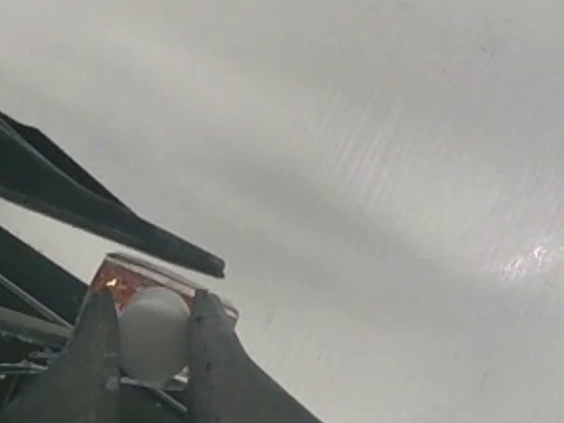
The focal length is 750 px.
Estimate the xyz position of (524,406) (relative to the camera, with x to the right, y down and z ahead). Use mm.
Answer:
(117, 96, 385)

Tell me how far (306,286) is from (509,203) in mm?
114

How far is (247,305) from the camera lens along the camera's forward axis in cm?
44.1

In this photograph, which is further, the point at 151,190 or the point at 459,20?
the point at 151,190

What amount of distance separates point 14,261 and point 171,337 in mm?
412

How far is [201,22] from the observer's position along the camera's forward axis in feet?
1.525

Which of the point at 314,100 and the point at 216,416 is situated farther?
the point at 314,100

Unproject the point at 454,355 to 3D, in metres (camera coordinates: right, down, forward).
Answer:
(0.086, 0.074, 0.398)

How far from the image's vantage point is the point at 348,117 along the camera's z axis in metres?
0.427

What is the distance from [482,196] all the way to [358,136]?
73mm

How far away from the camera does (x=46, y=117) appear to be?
505 millimetres

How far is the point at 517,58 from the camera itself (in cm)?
39.8

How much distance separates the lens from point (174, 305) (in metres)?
0.132

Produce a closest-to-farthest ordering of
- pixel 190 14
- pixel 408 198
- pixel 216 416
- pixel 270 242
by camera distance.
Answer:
pixel 216 416 < pixel 408 198 < pixel 270 242 < pixel 190 14

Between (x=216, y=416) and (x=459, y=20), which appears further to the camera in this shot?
(x=459, y=20)

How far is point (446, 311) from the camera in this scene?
0.401 metres

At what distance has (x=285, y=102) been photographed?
44.1 cm

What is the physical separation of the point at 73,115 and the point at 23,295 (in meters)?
0.129

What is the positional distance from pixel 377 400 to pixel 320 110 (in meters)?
0.163

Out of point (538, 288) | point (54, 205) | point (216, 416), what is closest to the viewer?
point (216, 416)

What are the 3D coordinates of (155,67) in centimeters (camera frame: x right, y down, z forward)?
(-8.1, -9.2, 47.4)

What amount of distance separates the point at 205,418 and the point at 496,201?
0.332 metres

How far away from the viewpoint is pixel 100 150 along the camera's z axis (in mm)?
485
